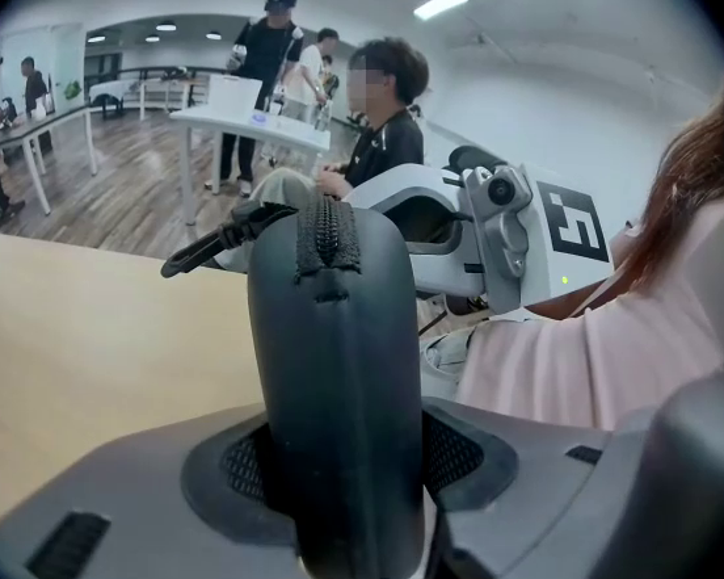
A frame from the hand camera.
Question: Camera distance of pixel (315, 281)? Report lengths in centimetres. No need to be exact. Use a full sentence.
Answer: The z-distance from the camera to pixel (315, 281) is 8 centimetres.

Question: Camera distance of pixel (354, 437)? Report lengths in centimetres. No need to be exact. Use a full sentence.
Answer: The z-distance from the camera to pixel (354, 437) is 7 centimetres.

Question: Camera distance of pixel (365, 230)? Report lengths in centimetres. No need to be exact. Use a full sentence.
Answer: The z-distance from the camera to pixel (365, 230) is 9 centimetres.

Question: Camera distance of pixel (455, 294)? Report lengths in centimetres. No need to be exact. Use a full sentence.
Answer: The z-distance from the camera to pixel (455, 294) is 11 centimetres.

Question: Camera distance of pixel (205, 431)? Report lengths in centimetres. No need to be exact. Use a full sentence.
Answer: The z-distance from the camera to pixel (205, 431) is 6 centimetres.

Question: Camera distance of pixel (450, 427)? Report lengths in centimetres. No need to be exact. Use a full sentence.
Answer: The z-distance from the camera to pixel (450, 427) is 8 centimetres.

